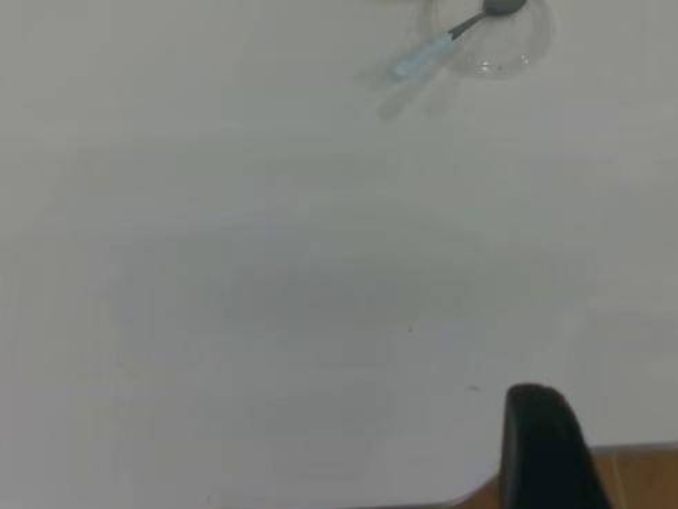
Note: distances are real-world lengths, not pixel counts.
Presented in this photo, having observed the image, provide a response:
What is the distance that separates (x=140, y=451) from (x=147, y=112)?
21.9 cm

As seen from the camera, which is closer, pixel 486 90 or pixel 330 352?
pixel 330 352

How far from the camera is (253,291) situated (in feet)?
1.65

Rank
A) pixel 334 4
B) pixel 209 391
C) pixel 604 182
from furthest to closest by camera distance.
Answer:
1. pixel 334 4
2. pixel 604 182
3. pixel 209 391

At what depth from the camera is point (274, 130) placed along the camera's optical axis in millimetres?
547

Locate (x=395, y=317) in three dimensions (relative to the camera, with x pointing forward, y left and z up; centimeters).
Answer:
(49.5, -3.3, -3.7)

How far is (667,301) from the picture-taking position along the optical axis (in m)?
0.50

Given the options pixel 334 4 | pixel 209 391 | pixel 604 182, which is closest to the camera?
pixel 209 391

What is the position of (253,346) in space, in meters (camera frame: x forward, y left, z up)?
(0.488, 0.049, -0.053)

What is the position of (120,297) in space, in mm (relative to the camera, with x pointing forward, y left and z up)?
(499, 127, -25)

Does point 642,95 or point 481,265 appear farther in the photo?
point 642,95

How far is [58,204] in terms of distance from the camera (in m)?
0.52

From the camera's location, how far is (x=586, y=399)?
0.48 m

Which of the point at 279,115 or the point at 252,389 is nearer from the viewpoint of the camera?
the point at 252,389

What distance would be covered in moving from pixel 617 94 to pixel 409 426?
0.27 m

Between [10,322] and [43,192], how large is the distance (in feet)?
0.28

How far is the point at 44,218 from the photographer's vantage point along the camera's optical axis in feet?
1.70

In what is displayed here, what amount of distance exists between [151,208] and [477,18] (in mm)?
257

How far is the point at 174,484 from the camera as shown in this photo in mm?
455

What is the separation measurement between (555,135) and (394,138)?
0.10 meters

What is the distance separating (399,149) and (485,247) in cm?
8.6

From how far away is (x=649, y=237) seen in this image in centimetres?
51.8

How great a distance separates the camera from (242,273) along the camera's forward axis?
506 mm
